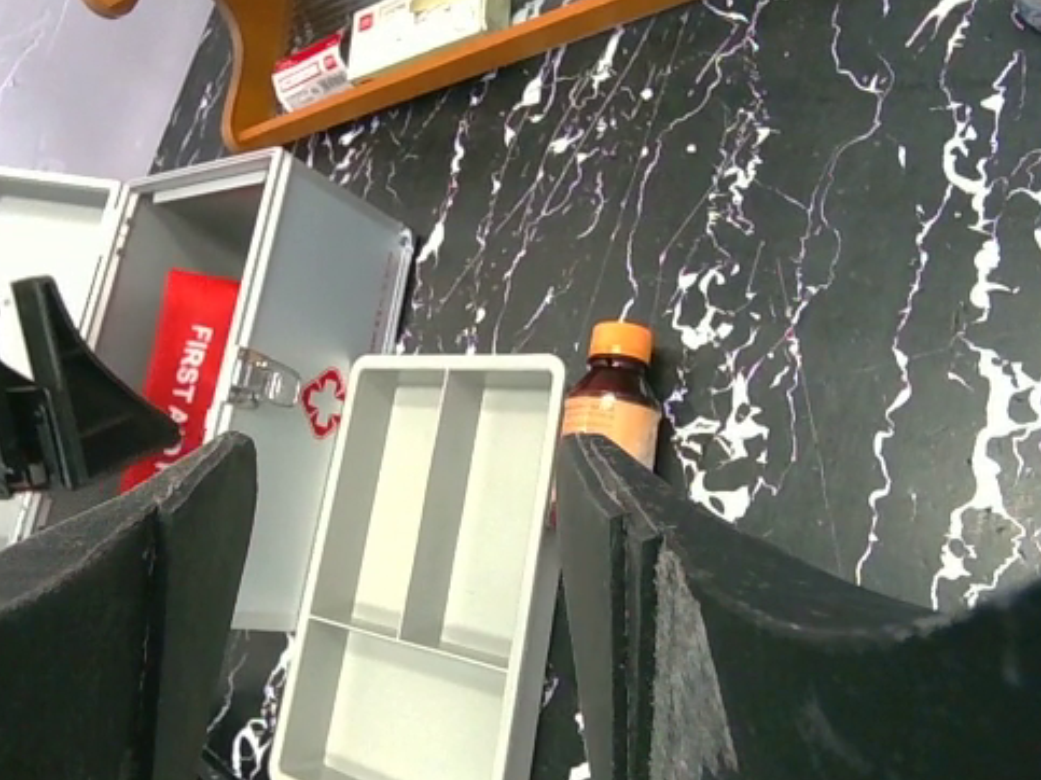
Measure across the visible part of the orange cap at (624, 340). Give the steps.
Actual span ≈ 2.8 cm
Opposite edges: (592, 337), (652, 344)
Span in pixels = sqrt((652 - 592)^2 + (344 - 337)^2) = 60 px
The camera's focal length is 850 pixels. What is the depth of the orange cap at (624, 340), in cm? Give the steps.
Distance = focal length * actual span / span in pixels = 850 * 2.8 / 60 = 39.7 cm
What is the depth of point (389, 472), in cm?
49.4
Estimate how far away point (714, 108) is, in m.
0.436
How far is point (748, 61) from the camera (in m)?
0.432
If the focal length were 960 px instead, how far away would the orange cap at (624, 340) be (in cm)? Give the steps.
Distance = focal length * actual span / span in pixels = 960 * 2.8 / 60 = 44.8 cm
